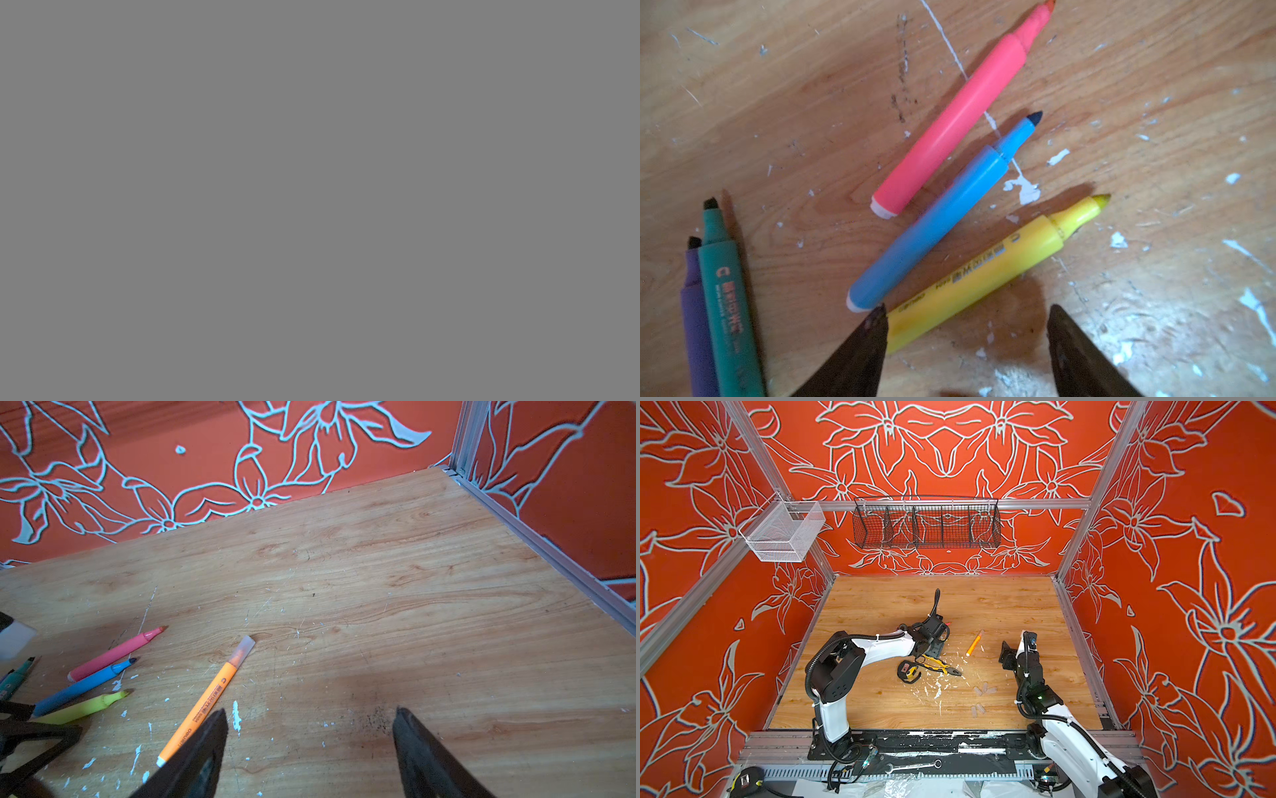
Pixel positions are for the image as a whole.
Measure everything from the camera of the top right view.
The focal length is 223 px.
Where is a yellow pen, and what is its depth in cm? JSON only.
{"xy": [984, 274], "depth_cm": 9.8}
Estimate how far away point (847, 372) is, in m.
0.07
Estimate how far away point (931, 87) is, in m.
0.12
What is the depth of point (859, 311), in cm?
10.9
